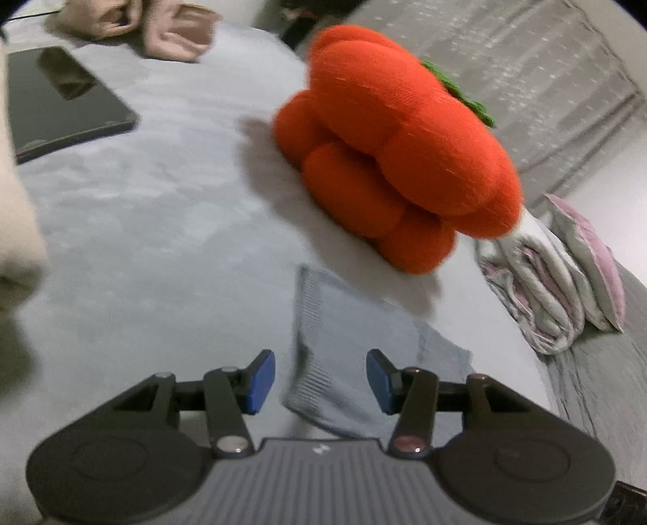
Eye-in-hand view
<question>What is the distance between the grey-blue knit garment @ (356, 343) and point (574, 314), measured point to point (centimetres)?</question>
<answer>About 100.4 centimetres apart.</answer>
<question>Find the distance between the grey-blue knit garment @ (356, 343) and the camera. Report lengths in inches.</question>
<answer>Somewhere near 10.2 inches.</answer>
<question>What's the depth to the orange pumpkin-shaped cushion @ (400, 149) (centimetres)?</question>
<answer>Approximately 24.7 centimetres.</answer>
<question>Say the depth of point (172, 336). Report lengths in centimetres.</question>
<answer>15.5 centimetres, roughly.</answer>
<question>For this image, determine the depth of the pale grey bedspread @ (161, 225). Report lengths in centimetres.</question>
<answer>Estimated at 18.8 centimetres.</answer>
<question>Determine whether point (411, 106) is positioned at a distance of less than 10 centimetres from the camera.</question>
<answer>No.</answer>
